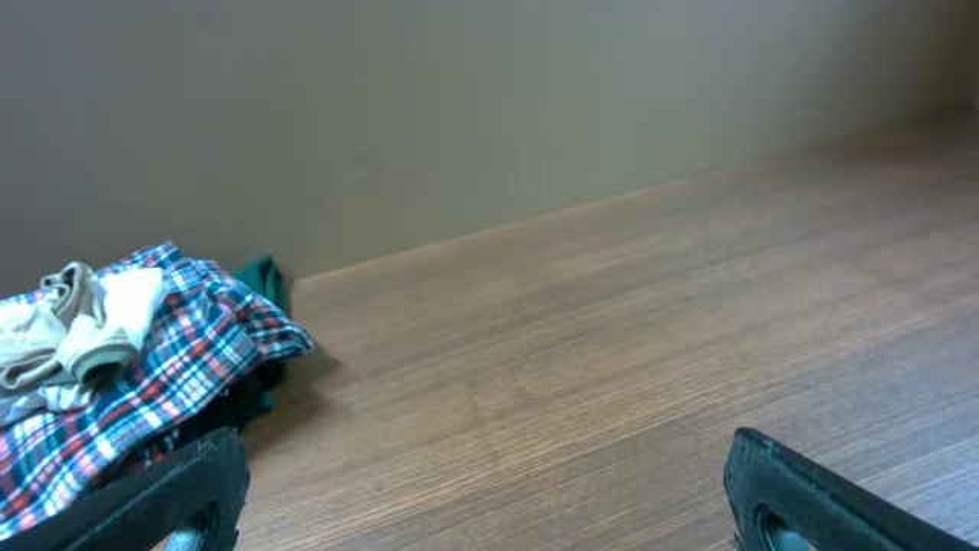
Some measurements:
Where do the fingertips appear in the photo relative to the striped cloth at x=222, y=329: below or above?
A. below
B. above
A.

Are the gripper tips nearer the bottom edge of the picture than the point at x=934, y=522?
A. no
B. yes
A.

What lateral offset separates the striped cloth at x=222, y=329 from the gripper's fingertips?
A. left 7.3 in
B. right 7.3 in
A.

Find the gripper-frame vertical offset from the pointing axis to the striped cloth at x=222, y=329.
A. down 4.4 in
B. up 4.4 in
A.

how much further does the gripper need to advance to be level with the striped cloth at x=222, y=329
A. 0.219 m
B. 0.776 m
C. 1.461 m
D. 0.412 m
A.

